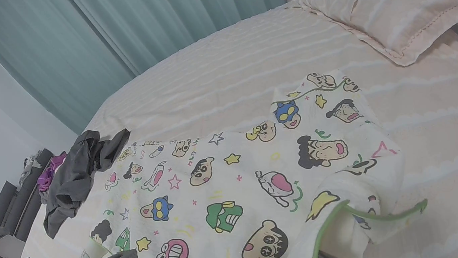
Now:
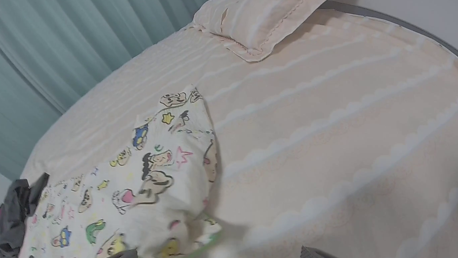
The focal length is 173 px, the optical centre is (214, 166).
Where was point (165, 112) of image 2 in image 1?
[317, 93]
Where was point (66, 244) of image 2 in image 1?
[162, 218]
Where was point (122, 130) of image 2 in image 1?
[243, 100]
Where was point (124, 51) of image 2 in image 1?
[209, 23]
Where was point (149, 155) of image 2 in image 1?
[309, 139]
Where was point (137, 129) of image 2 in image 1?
[279, 104]
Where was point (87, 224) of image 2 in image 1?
[207, 203]
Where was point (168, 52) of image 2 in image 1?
[277, 29]
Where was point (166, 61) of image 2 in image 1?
[280, 37]
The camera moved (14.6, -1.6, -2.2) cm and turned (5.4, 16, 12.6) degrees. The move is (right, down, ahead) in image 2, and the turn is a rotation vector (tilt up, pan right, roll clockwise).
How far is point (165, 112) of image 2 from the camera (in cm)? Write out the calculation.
Same point in image 1: (317, 93)
Lens distortion: too large to triangulate
Depth by eye ≈ 28.6 cm
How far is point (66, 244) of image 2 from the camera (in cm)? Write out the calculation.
Same point in image 1: (162, 218)
Lens distortion: too large to triangulate
Depth by eye ≈ 23.5 cm
